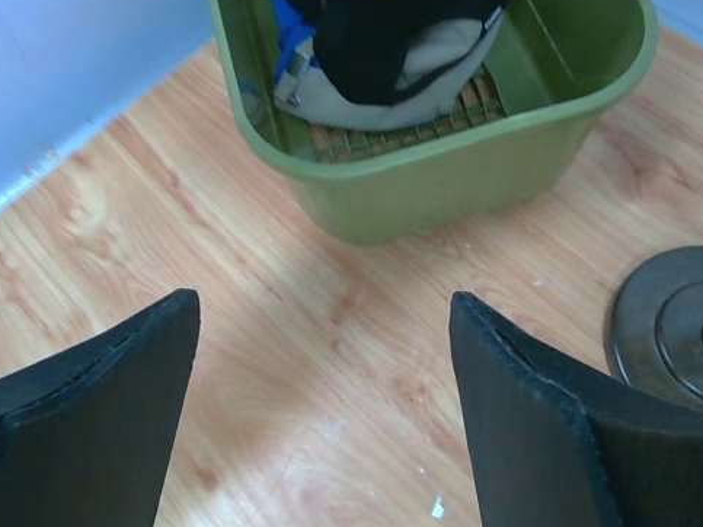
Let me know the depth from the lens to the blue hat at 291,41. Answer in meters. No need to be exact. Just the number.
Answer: 0.48
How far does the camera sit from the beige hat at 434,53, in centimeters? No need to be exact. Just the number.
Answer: 43
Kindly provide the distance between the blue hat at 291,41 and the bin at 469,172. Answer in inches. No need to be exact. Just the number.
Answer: 8
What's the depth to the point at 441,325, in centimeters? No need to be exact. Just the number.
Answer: 47
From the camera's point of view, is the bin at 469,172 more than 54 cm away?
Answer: Nope
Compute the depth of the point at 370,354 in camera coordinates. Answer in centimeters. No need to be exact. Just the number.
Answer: 46
